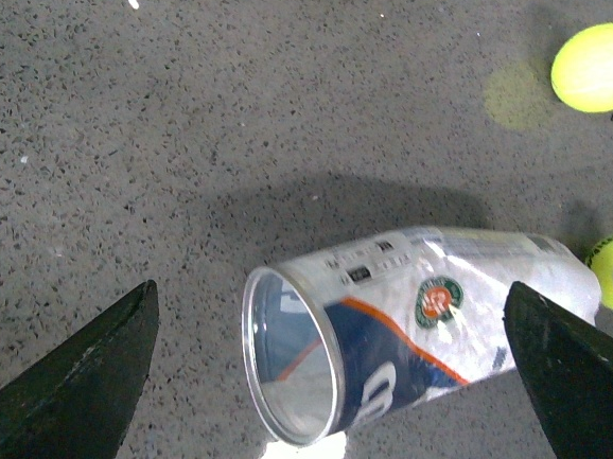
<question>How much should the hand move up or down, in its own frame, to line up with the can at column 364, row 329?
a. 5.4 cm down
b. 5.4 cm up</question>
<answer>a</answer>
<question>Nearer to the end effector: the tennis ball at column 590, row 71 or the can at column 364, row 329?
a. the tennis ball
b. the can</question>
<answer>b</answer>
